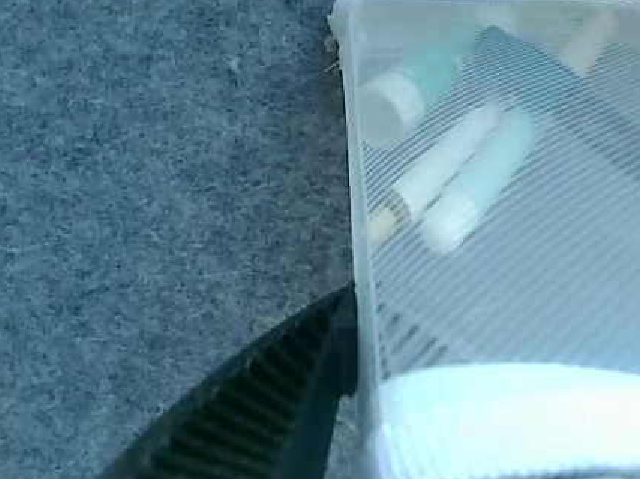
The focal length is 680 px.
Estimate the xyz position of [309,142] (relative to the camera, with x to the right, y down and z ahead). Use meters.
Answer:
(-0.004, -0.037, 0.256)

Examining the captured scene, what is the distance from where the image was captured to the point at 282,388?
0.11m

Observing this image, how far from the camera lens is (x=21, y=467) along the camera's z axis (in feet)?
0.84

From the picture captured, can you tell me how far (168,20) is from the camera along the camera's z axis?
262 millimetres

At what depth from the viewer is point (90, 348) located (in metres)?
0.26

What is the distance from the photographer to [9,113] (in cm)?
26.5

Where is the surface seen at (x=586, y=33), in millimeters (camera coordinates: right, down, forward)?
(98, -76, 241)

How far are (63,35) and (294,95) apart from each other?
3.57 inches

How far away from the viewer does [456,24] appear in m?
0.25

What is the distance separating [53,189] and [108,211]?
22mm

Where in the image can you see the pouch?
[574, 240]

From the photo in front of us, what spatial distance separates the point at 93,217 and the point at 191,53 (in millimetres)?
72

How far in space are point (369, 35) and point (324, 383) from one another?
0.17 meters

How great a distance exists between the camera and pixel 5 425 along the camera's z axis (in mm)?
258

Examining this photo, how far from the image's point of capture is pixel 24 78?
10.42 inches
